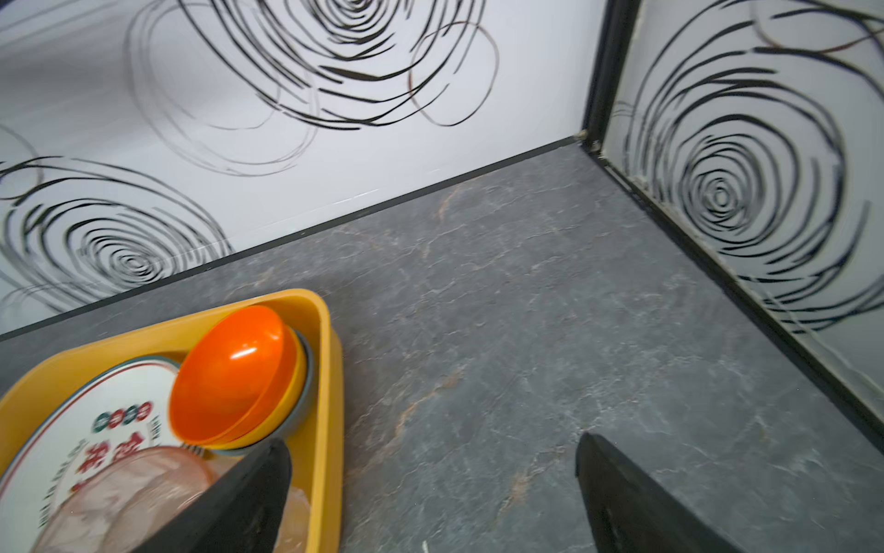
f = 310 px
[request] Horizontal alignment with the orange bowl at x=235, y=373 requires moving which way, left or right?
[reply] From what I can see, left.
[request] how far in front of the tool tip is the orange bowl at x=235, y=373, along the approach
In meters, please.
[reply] Looks like 0.159 meters.
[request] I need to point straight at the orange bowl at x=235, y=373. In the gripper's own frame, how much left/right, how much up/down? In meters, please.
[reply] You'd move 0.180 meters to the left and 0.120 meters down.
